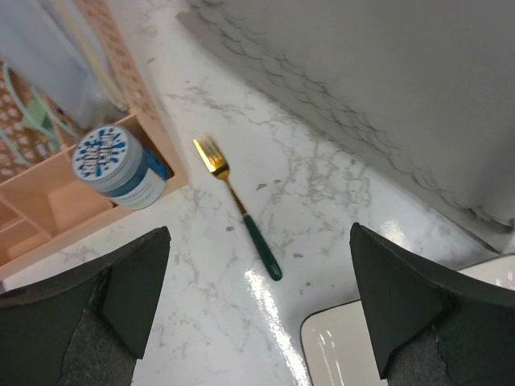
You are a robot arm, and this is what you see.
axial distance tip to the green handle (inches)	3.2
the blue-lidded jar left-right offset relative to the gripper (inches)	left: 5.3
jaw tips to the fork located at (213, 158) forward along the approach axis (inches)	7.7
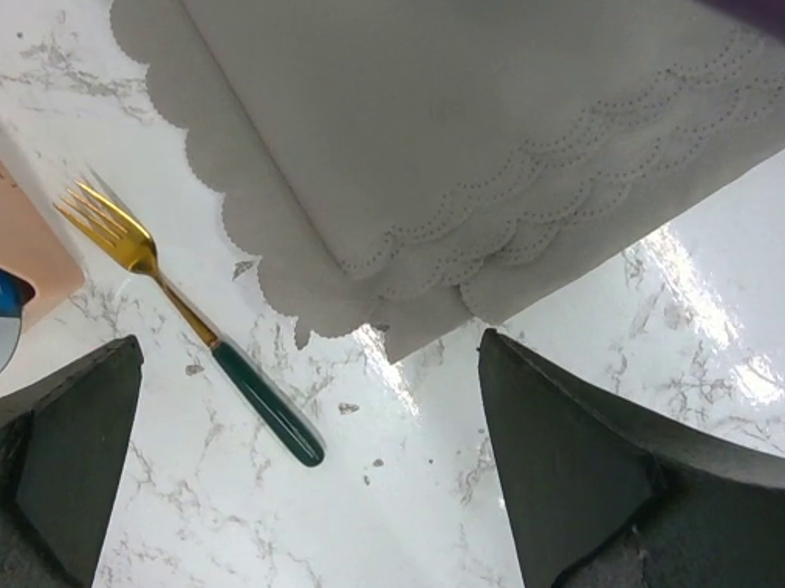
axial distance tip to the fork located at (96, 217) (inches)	5.8
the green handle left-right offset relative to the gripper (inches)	left: 0.6
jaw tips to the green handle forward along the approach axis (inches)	2.5
